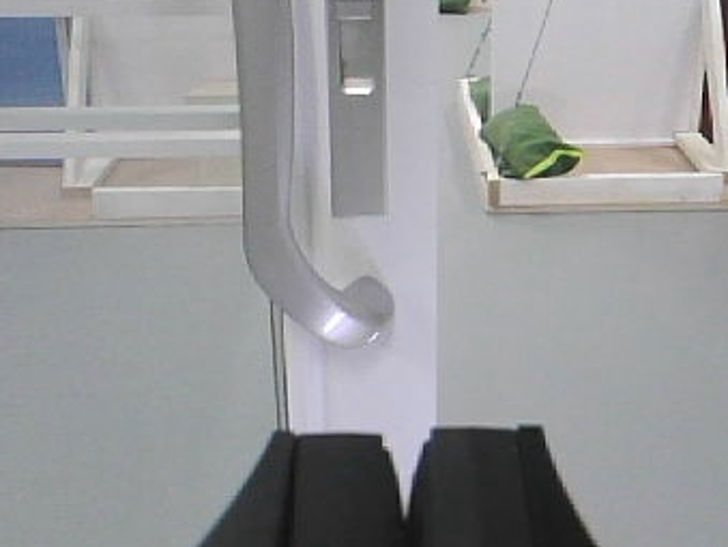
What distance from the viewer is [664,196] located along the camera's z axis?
270.5 centimetres

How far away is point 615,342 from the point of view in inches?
79.25

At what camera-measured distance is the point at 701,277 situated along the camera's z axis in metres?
2.28

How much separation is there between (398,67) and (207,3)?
0.10 m

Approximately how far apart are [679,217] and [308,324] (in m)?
2.28

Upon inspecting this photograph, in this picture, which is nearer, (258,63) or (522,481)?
(522,481)

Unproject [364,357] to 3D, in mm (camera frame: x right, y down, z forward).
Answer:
(0, 42, 537)

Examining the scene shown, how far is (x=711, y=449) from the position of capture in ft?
5.49

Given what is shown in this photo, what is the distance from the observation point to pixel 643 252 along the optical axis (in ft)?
7.94

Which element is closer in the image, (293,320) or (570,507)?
(570,507)

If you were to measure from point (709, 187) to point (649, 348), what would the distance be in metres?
0.88

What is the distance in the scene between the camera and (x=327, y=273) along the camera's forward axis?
522 mm

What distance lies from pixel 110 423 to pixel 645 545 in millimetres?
873

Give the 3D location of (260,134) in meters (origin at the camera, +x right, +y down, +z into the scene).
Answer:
(-0.045, -0.061, 0.463)

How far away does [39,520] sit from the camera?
1561 mm

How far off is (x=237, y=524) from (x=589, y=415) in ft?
5.69

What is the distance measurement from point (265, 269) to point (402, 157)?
84 millimetres

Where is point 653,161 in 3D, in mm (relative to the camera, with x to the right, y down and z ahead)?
(797, -307, 2884)

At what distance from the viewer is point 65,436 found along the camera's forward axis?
1.76 meters

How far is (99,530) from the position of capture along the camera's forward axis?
1.53 meters
